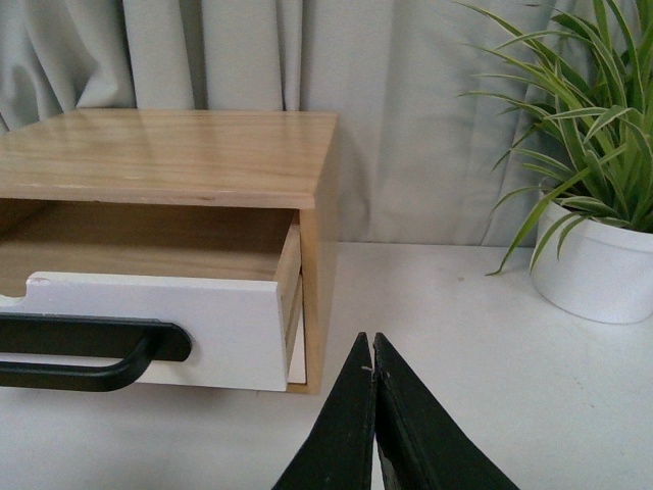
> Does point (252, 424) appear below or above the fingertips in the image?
below
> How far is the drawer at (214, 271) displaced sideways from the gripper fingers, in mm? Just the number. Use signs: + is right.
-105
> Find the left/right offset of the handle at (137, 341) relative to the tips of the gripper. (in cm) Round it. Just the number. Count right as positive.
-11
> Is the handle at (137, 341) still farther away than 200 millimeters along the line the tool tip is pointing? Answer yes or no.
no
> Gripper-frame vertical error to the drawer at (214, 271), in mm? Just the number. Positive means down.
121
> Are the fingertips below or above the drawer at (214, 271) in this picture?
below
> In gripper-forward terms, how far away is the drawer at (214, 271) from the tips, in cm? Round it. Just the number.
22
